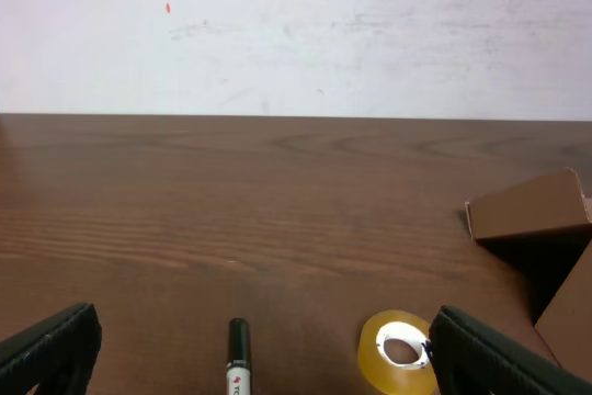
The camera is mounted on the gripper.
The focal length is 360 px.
How far must the arm move sideways so the gripper is aligned with the box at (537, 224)?
(A) right 200 mm
(B) left 200 mm
Answer: (A) right 200 mm
gripper-frame offset to the black-capped marker?
(A) left 15 mm, then down 126 mm, then forward 102 mm
(B) left 15 mm, then up 126 mm, then forward 102 mm
Answer: (A) left 15 mm, then down 126 mm, then forward 102 mm
Tell me if the tape roll is further right than the fingers.
(A) No
(B) Yes
Answer: (B) Yes
What is the remaining forward travel for the fingers to reach the box?
(A) 151 mm
(B) 40 mm
(C) 63 mm
(D) 97 mm
Answer: (A) 151 mm
To aim straight at the tape roll, how far up or down in the gripper's own frame should the gripper travel?
(A) up 125 mm
(B) down 125 mm
Answer: (B) down 125 mm
